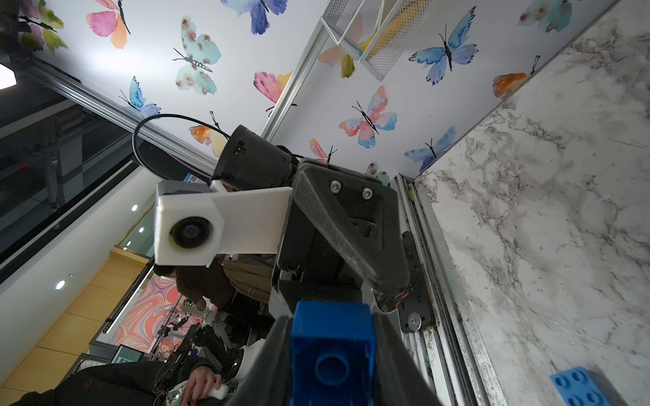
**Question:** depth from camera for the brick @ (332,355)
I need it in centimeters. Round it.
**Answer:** 8 cm

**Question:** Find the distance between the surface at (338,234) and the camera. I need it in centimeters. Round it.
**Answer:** 11 cm

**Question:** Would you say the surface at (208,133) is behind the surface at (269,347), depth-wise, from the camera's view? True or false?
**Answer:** True

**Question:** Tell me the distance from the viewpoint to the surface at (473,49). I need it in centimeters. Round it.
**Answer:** 49 cm

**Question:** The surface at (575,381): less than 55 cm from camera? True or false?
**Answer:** True

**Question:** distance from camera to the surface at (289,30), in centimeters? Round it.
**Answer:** 48 cm

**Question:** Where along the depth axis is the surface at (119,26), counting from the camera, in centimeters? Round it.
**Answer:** 51 cm

